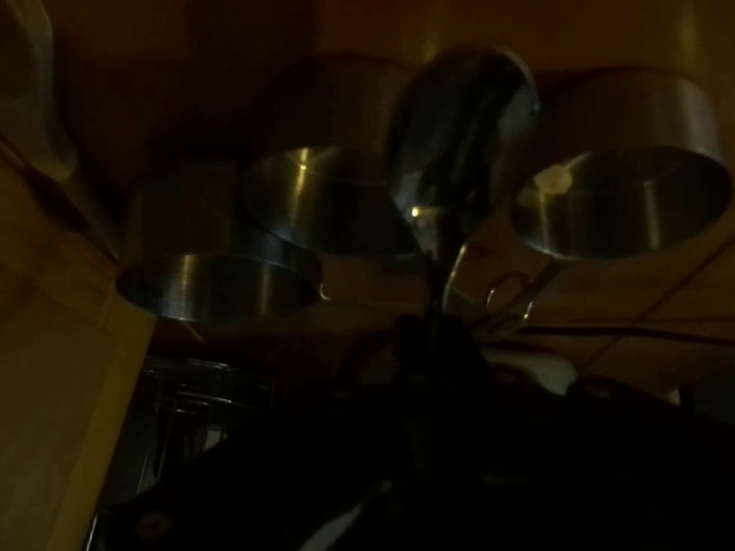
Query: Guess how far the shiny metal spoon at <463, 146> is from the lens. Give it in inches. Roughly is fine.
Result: The camera is 5 inches from the shiny metal spoon at <463, 146>.
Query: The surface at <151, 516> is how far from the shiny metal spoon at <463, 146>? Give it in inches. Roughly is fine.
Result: I'd say 4 inches.
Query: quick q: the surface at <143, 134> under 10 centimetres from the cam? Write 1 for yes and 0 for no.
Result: 0
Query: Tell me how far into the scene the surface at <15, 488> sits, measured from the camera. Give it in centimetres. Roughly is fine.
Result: It's about 27 centimetres away.
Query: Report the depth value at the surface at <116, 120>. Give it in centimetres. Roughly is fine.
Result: About 20 centimetres.
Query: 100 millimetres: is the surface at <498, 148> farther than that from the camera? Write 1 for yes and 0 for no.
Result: 1
